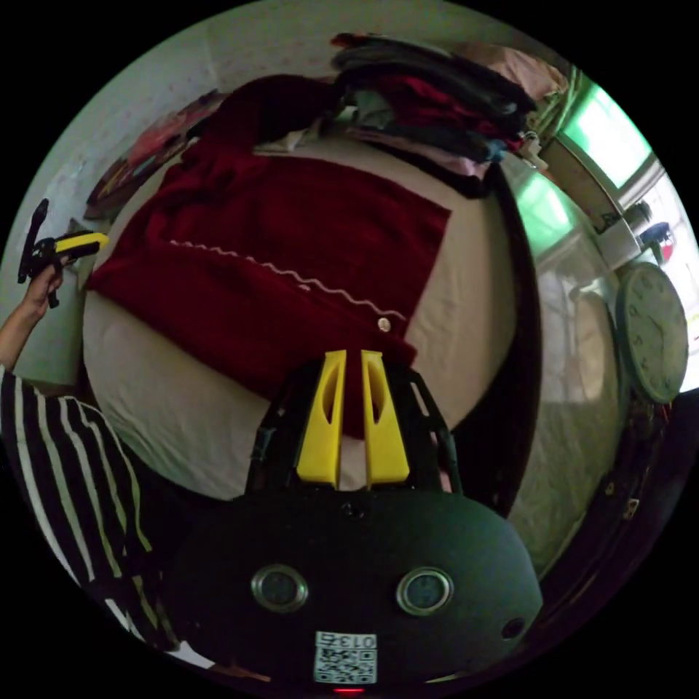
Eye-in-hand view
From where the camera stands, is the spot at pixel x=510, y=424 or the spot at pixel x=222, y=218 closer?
spot at pixel x=510, y=424
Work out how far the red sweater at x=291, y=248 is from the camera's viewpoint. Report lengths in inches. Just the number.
9.9
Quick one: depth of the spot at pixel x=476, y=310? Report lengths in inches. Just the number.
10.4
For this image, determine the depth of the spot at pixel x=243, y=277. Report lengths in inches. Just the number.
9.3
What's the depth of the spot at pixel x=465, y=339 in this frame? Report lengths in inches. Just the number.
10.1
